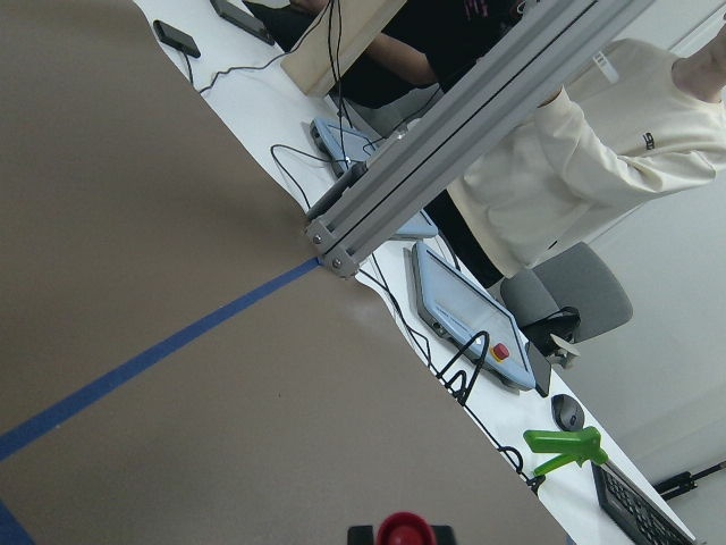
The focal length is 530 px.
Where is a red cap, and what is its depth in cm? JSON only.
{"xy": [404, 528], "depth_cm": 15.6}
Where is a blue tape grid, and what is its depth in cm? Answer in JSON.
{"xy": [34, 428], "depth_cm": 25.5}
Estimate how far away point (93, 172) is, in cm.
39.5
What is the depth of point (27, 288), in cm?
29.8
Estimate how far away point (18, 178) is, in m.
0.341
